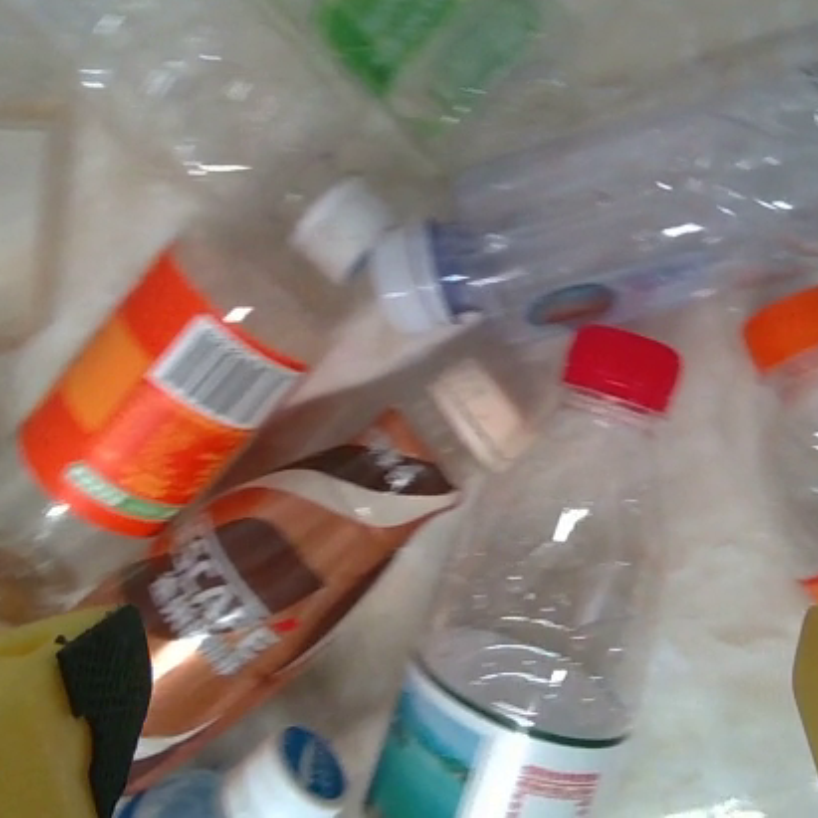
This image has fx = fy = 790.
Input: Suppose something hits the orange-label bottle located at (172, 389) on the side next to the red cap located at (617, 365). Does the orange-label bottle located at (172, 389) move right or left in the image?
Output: left
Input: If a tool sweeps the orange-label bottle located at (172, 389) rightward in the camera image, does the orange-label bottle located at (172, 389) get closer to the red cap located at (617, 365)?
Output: yes
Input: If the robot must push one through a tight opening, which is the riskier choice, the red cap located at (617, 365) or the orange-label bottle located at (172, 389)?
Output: the orange-label bottle
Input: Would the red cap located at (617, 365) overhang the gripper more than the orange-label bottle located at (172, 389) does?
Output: no
